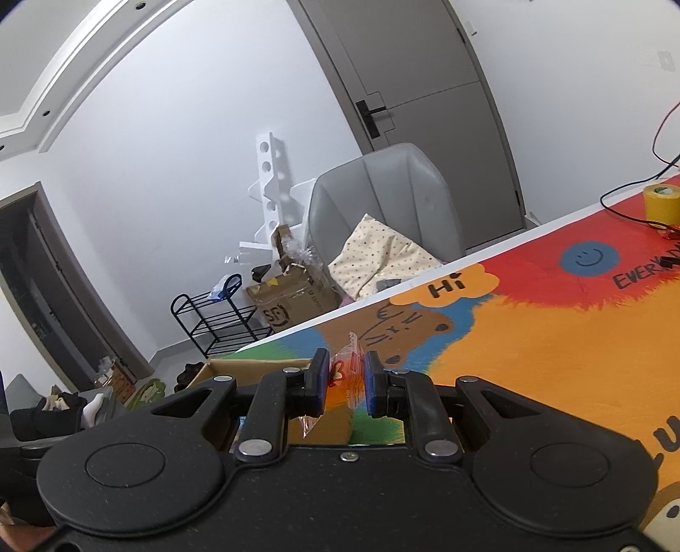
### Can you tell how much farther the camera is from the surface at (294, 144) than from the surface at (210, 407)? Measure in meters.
1.69 m

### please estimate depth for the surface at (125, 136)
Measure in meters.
1.69 m

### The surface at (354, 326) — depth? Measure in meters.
0.48 m

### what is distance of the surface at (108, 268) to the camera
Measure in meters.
2.17 m

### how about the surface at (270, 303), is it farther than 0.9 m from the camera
yep

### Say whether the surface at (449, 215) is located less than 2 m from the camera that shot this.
yep

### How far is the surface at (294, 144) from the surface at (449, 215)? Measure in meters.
1.23 m

